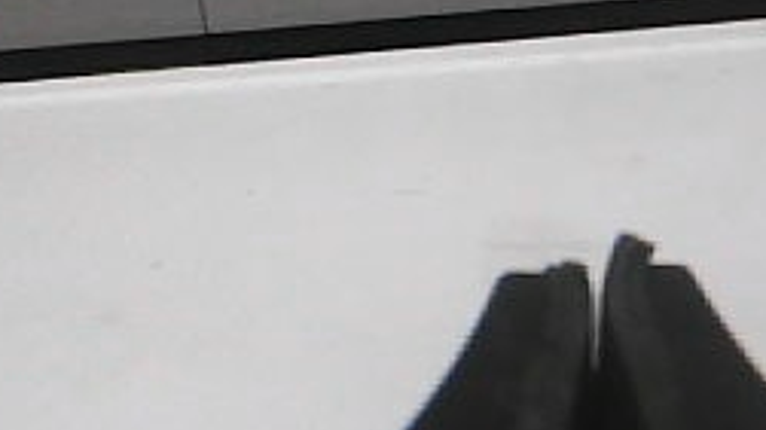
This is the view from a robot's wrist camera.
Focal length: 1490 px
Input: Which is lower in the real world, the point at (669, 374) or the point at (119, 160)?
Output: point at (119, 160)
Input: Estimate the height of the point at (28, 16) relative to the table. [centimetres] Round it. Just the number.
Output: 3
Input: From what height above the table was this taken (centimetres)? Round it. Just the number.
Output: 32
